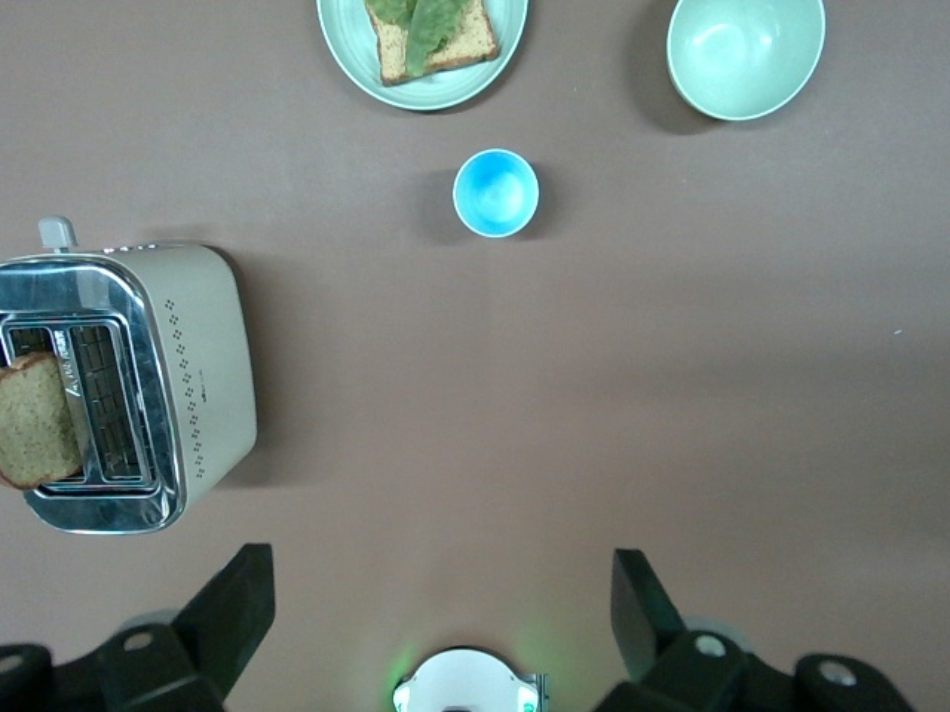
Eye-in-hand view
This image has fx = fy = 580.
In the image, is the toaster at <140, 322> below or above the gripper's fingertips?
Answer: The toaster at <140, 322> appears above the gripper's fingertips in the image.
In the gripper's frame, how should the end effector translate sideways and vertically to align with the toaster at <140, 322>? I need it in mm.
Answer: It's 265 mm to the left and 68 mm up.
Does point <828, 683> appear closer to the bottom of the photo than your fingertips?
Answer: Yes.
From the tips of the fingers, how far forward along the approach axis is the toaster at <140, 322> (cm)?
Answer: 30.5 cm.
